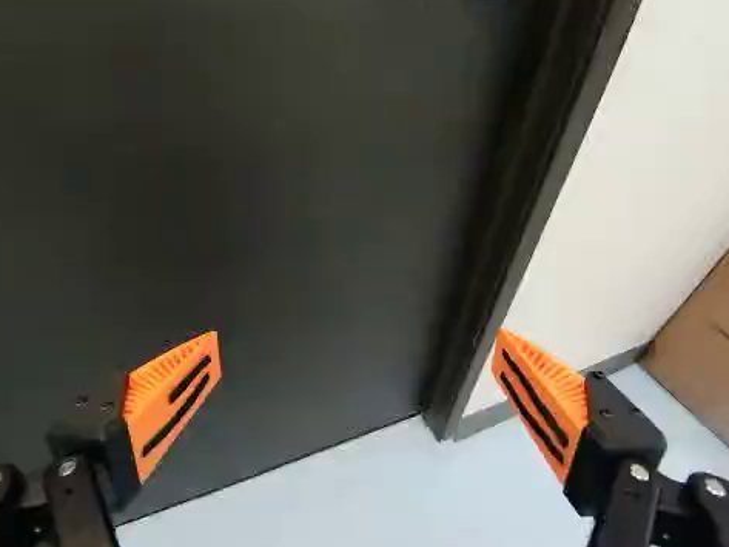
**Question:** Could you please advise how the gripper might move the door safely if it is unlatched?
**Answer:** Push gently on its flat surface, away from the frame.

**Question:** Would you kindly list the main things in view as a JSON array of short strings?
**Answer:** ["dark door", "dark door frame", "white wall", "grey baseboard", "pale floor", "brown panel-like surface", "two gripper fingers"]

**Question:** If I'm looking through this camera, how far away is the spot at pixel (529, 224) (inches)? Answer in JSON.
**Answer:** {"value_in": 20.5}

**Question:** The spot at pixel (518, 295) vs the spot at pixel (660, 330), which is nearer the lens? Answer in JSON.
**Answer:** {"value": "spot at pixel (518, 295)"}

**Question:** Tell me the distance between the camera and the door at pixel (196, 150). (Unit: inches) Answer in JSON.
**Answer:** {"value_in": 14.4}

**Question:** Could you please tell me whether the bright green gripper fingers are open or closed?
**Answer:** They're orange, not green, and open.

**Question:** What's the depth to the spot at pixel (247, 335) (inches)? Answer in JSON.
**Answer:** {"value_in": 22.5}

